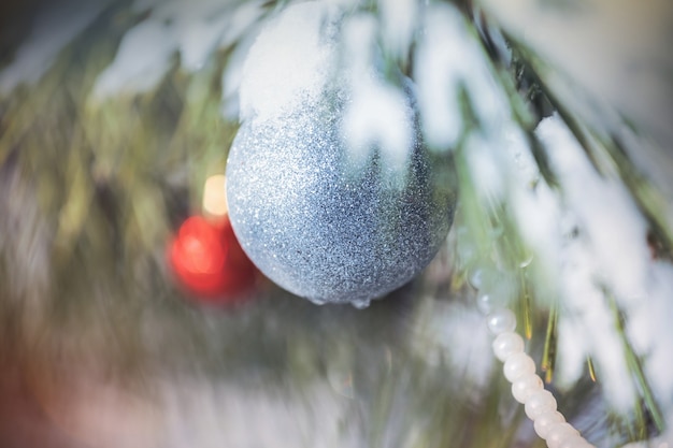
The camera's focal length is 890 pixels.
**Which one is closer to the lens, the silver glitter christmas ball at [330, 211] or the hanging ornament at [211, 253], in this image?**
silver glitter christmas ball

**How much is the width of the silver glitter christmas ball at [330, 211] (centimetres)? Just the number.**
7

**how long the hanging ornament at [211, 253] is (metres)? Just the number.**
0.05

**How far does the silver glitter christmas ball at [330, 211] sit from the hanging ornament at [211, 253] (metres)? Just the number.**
0.09

